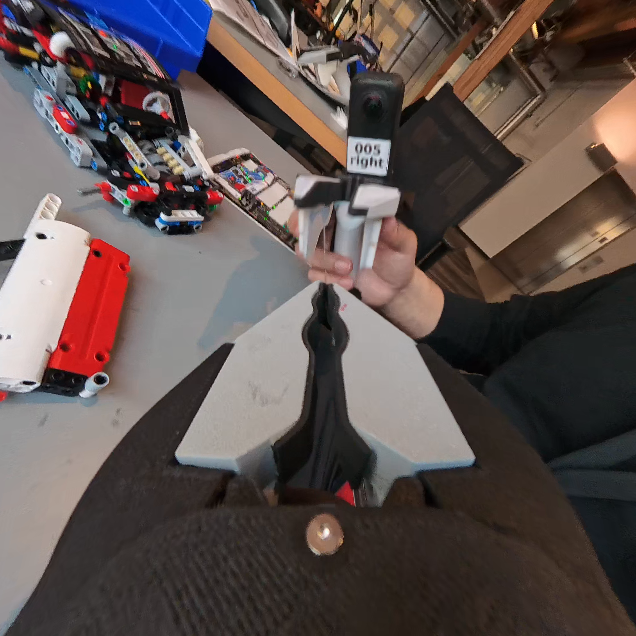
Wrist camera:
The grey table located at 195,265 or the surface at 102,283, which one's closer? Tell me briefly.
The surface at 102,283 is closest.
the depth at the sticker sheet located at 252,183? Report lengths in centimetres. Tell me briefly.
Somewhere near 41.9 cm.
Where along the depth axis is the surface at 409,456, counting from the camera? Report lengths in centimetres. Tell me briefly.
That's 6.5 cm.
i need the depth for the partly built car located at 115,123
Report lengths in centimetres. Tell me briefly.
Maybe 24.4 cm.
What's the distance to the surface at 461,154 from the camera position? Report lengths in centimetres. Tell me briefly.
I'd say 122.6 cm.
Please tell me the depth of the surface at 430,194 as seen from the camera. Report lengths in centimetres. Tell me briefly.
Estimated at 124.5 cm.
